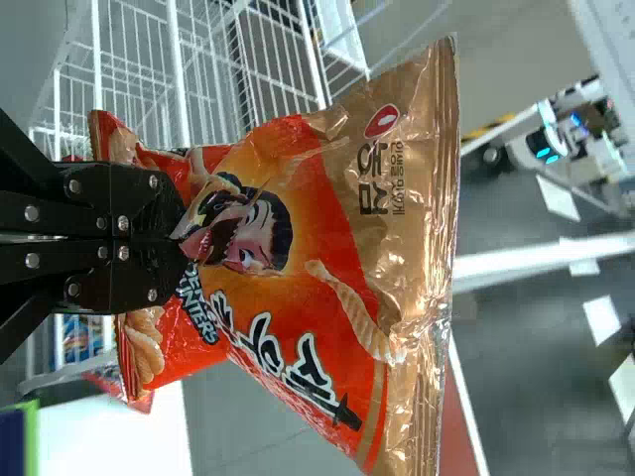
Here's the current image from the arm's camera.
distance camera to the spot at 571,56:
66.1 inches
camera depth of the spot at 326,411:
5.6 inches
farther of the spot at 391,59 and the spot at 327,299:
the spot at 391,59
